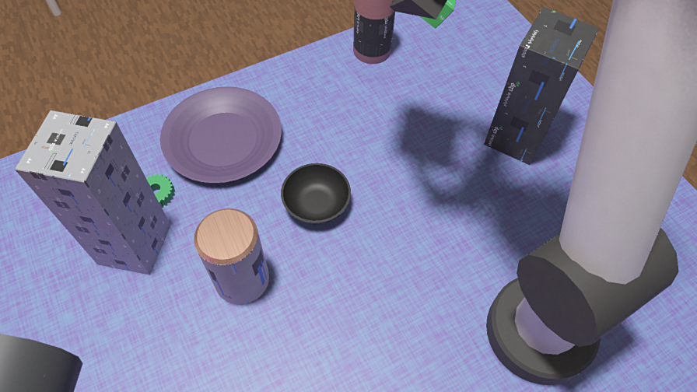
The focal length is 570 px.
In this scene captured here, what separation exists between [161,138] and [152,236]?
16.1 centimetres

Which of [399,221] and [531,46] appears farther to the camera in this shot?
[399,221]

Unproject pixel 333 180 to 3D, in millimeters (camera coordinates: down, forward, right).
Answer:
(-21, 759, -20)

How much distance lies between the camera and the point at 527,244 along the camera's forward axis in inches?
28.74

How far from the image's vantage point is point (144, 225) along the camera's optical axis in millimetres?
660

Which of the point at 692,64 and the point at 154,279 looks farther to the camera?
the point at 154,279

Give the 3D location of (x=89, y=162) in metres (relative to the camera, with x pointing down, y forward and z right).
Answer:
(-0.031, 0.531, -0.239)

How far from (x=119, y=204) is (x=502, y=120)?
0.479 meters

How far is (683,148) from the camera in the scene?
36.8 cm

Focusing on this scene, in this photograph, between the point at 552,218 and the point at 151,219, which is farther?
the point at 552,218

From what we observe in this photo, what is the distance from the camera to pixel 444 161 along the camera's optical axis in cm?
79.5

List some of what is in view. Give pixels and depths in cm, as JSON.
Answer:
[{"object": "plate", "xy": [220, 134], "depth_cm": 80.8}, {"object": "box", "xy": [96, 190], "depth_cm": 54.3}, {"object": "can", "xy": [232, 255], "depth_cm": 58.3}]

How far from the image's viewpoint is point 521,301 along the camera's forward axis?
0.633 meters

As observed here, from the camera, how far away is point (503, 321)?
0.641 m

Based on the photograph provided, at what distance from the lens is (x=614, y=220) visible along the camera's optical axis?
1.379 ft

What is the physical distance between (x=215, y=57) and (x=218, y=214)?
4.588ft

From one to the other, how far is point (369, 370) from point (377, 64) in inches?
18.37

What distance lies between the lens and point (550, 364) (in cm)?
61.7
